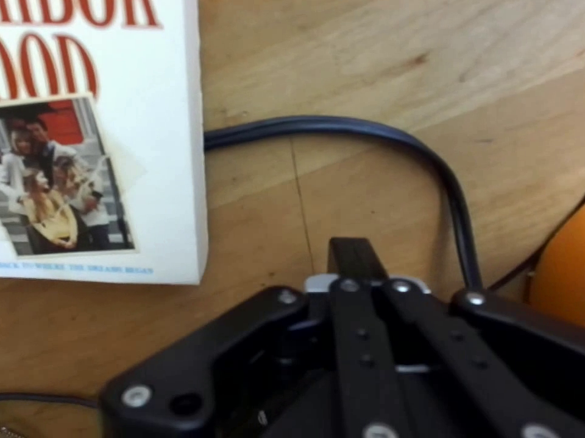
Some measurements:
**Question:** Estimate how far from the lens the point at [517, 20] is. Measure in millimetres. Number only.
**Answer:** 159

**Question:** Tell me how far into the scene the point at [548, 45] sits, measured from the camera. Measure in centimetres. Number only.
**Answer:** 16.4

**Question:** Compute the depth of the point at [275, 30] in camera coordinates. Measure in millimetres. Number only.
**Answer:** 155

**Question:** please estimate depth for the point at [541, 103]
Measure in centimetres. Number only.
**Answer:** 17.5

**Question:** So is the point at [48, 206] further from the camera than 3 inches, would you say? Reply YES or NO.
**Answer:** YES.

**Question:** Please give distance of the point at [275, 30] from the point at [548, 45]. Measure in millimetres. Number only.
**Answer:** 96

